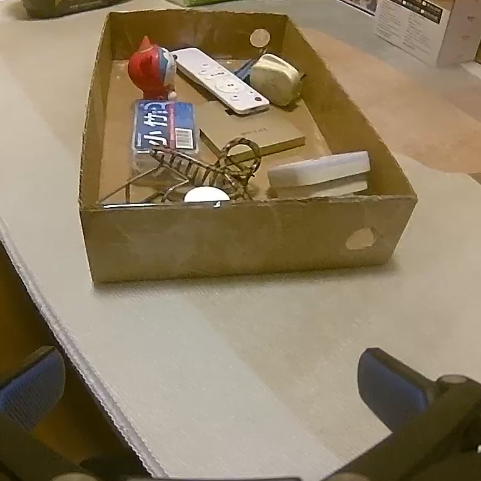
Input: Placing a thin print of this photo face up on a lightbox and looking down, which side would the white block at pixel (320, 171) appear on: right or left?
Output: Right
Input: In a horizontally flipped copy of this photo, which side of the white block at pixel (320, 171) would the white remote be on: left or right?
Output: Right
Input: If the cream charger plug is struck on the side facing away from the blue packet at pixel (164, 127), which way does it get knocked from the camera's view, left or right?
Output: Left
Input: Hooking the blue packet at pixel (164, 127) and towing it rightward across the picture would take it which way, away from the centre or toward the centre?
Output: Toward the centre
